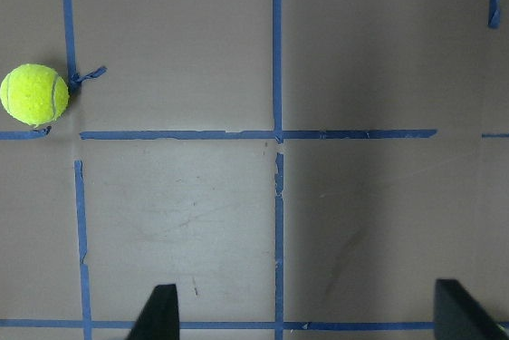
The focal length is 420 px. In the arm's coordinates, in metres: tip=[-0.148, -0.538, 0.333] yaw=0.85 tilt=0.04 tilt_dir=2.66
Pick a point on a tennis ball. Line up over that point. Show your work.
Tennis ball: pixel (33, 94)
Where the gripper would land: (286, 169)
Offset right in the picture ≈ -0.263 m
Offset up in the picture ≈ 0.092 m
Picture right, in the arm's axes = (cos(yaw), sin(yaw)) = (cos(0.85), sin(0.85)) = (0.660, 0.751)
Picture up, in the arm's axes = (-sin(yaw), cos(yaw)) = (-0.751, 0.660)
Move = offset right × picture right + offset up × picture up = -0.263 × (0.660, 0.751) + 0.092 × (-0.751, 0.660) = (-0.243, -0.137) m
Target = tip + move = (-0.148, -0.538) + (-0.243, -0.137) = (-0.391, -0.675) m
Length of the move = √((-0.243)² + (-0.137)²) = 0.279 m
Lined up already (within 0.02 m)? 0.279 ≥ 0.02, so no
